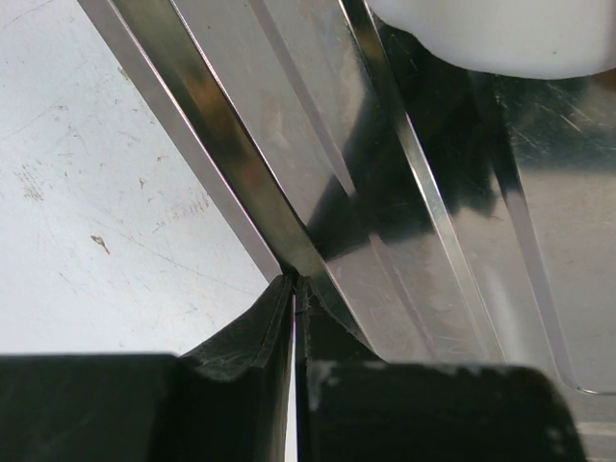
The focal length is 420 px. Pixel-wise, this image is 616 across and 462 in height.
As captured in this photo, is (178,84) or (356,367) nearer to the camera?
(356,367)

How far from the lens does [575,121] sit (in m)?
0.095

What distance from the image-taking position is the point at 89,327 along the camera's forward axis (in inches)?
10.10

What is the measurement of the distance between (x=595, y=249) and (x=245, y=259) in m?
0.118

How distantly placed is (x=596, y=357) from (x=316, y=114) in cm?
12.2

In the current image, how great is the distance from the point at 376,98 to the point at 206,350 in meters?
0.074

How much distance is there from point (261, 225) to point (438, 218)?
6.0 cm

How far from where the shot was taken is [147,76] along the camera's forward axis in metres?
0.122

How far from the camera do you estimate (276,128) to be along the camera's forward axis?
0.408ft

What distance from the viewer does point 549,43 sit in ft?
0.251

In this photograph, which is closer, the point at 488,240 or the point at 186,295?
the point at 488,240

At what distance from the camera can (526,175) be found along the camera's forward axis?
10.7cm

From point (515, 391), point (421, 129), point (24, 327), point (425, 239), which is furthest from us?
point (24, 327)

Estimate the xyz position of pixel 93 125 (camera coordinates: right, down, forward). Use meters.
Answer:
(-0.078, -0.038, 0.151)

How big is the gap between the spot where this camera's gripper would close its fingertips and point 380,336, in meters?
0.044

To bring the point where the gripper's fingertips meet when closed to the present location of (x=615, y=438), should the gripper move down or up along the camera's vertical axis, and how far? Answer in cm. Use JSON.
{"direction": "down", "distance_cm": 6.2}

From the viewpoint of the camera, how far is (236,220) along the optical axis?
0.147m

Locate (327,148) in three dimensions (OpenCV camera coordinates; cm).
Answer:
(0.6, -2.4, 12.3)

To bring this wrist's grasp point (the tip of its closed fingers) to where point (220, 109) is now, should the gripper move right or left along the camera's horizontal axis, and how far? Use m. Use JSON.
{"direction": "left", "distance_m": 0.022}

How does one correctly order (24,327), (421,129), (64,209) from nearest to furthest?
1. (421,129)
2. (64,209)
3. (24,327)

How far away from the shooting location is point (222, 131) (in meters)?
0.130

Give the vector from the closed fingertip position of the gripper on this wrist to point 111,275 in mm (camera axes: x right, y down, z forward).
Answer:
(-96, 4, 61)

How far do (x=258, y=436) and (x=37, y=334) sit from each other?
0.990 ft

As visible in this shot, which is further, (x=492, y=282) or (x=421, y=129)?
(x=492, y=282)

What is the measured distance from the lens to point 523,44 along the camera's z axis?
0.078 metres

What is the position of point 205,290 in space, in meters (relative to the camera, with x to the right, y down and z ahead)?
(-0.047, 0.027, 0.191)
